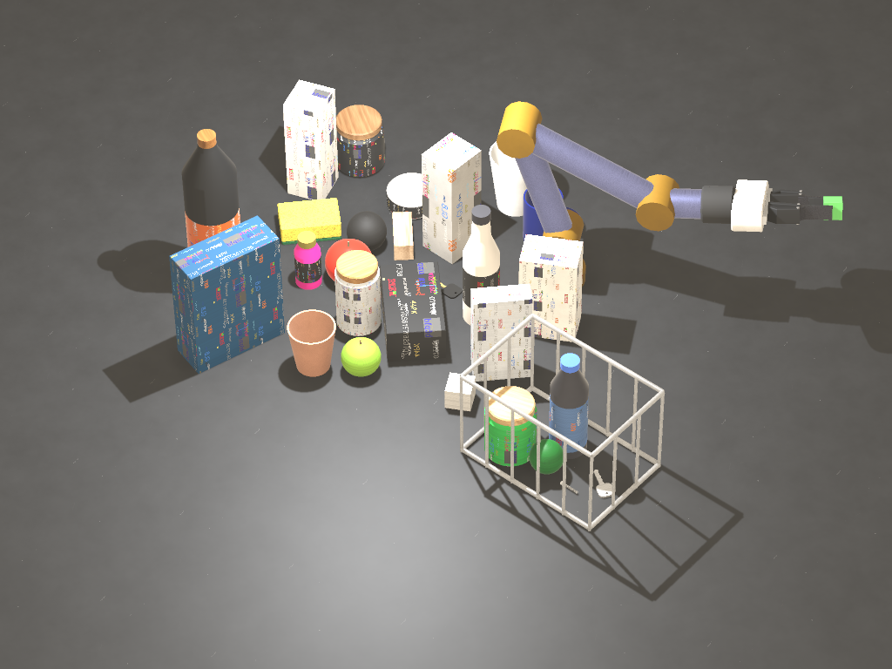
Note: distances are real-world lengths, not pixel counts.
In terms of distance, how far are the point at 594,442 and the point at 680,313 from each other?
322mm

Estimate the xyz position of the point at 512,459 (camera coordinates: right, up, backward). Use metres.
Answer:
(0.103, -0.192, -5.245)

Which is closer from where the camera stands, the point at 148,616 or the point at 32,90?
the point at 148,616

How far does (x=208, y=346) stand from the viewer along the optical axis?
5.427 m

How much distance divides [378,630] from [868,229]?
3.865 feet

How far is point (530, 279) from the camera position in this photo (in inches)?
213.27

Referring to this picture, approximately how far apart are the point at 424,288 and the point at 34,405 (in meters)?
0.652

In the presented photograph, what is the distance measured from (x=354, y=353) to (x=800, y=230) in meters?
0.811

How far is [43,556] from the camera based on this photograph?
17.014 ft

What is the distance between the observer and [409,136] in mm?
5853

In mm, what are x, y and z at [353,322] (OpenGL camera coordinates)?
(-149, 19, -5484)

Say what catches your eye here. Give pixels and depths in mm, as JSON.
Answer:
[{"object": "box", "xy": [227, 293], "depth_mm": 5377}]

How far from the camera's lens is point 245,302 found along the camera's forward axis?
5.415m

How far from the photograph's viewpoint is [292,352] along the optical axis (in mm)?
5488

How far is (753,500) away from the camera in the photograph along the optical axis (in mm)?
5255

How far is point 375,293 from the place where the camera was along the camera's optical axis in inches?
214.80

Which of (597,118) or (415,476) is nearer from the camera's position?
(415,476)
